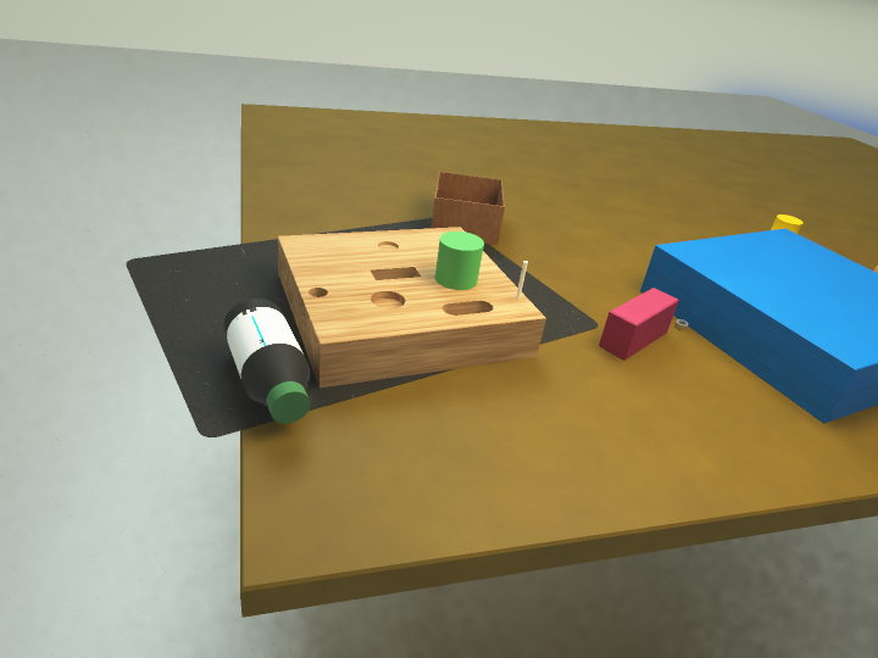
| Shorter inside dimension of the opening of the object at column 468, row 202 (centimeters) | 8.6 cm |
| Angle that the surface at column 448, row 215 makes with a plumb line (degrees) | 0° |
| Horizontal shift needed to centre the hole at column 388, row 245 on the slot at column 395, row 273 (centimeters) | 6.2 cm |
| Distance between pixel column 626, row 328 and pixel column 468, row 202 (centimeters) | 28.1 cm |
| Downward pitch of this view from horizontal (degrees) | 33° |
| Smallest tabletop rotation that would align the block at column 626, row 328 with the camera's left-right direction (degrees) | 45° |
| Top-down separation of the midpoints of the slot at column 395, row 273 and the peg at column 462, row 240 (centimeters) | 6.1 cm |
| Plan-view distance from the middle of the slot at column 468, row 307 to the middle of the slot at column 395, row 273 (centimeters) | 8.8 cm |
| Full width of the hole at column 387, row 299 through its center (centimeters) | 3.2 cm |
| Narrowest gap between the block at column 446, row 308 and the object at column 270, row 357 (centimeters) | 1.1 cm |
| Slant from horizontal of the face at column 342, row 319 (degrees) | 0° |
